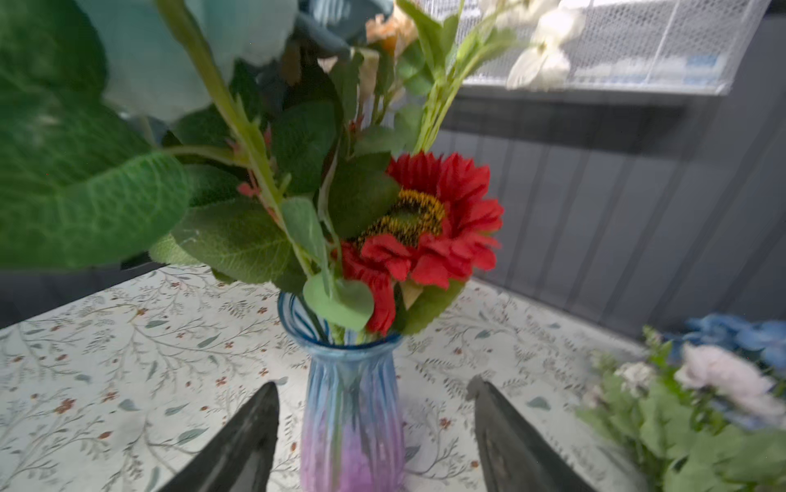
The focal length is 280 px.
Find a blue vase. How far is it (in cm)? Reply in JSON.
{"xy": [337, 395], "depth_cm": 20.2}
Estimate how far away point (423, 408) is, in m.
0.353
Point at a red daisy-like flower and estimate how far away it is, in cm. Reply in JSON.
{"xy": [430, 241], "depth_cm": 12.2}
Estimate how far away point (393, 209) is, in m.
0.149
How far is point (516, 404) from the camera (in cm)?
36.0
